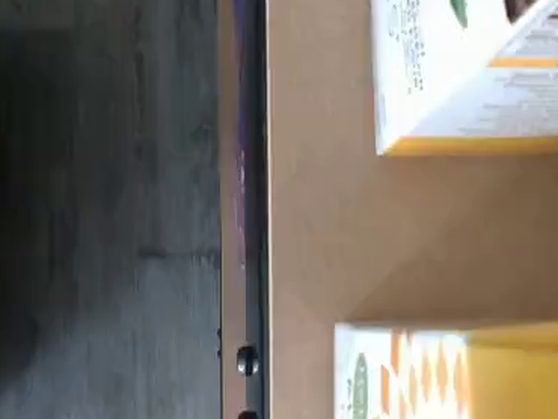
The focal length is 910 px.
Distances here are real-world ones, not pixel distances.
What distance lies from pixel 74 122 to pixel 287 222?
0.768 m

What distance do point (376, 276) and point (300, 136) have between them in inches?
1.69

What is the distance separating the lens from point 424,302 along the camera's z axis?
24.3 cm

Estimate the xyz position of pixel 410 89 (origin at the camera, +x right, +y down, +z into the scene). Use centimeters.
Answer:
(2.9, -2.7, 20.0)

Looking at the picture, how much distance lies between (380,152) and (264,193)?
0.034 metres

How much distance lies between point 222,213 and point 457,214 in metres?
0.683

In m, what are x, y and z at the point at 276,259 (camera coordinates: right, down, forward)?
(-0.001, 0.013, 0.241)

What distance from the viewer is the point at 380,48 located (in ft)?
0.767

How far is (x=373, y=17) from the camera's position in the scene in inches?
9.68

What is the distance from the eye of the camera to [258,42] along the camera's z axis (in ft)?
0.865

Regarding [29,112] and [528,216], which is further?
[29,112]

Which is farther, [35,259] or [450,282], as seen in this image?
[35,259]

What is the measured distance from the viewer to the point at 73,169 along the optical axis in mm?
968

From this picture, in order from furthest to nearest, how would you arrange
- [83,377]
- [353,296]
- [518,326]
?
[83,377] → [353,296] → [518,326]

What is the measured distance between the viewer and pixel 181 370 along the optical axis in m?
0.952

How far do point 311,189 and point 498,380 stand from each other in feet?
0.459

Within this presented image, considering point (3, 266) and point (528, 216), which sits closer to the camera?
point (528, 216)

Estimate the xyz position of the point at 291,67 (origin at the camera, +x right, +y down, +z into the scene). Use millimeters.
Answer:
(4, -39, 248)

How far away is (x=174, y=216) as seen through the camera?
0.970m

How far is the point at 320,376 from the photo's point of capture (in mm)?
239

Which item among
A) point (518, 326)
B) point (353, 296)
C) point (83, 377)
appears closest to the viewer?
point (518, 326)

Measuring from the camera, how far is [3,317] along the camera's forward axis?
0.944 m

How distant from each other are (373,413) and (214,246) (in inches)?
31.72
